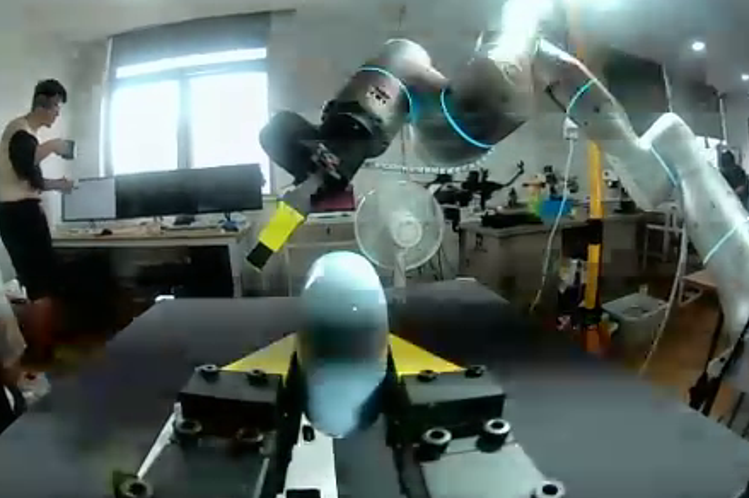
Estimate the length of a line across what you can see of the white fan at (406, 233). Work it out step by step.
Physical size: about 30.8 cm
Edge pixels: (368, 195), (429, 256)
Size in pixels = sqrt((429 - 368)^2 + (256 - 195)^2) = 86 px
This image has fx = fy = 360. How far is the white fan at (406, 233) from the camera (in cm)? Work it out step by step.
Distance = focal length * physical size / size in pixels = 360 * 30.8 / 86 = 128.9 cm
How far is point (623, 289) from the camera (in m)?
1.525
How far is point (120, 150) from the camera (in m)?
2.756
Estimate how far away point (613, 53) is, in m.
2.733
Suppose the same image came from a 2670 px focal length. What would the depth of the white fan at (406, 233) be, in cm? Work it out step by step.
Distance = focal length * physical size / size in pixels = 2670 * 30.8 / 86 = 956.2 cm
